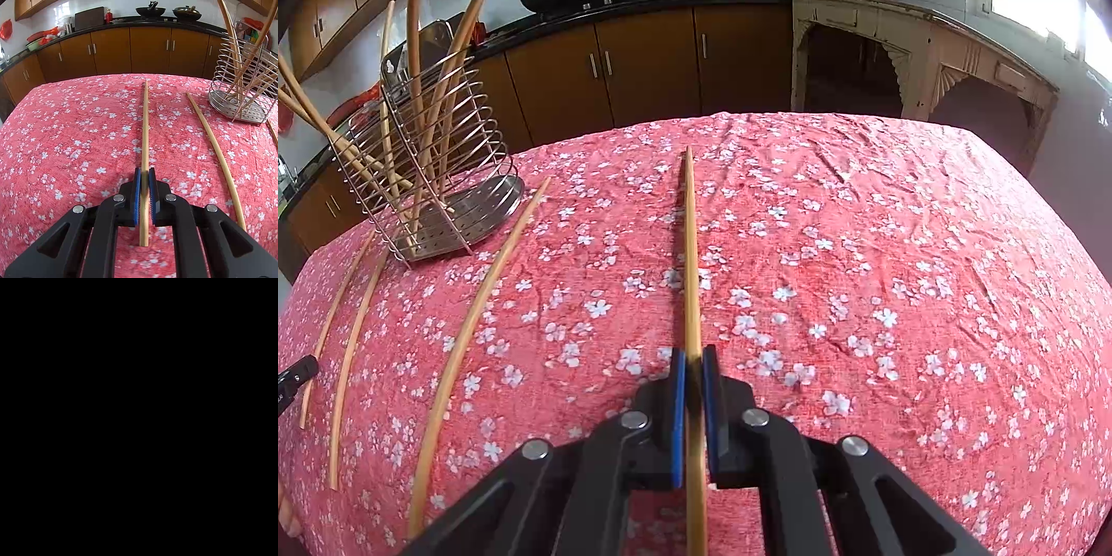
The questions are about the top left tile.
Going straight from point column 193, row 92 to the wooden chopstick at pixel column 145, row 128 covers 14 centimetres.
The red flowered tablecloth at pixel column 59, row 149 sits 15 centimetres from the camera.
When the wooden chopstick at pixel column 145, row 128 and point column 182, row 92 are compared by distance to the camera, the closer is the wooden chopstick at pixel column 145, row 128.
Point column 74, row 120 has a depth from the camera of 19 centimetres.
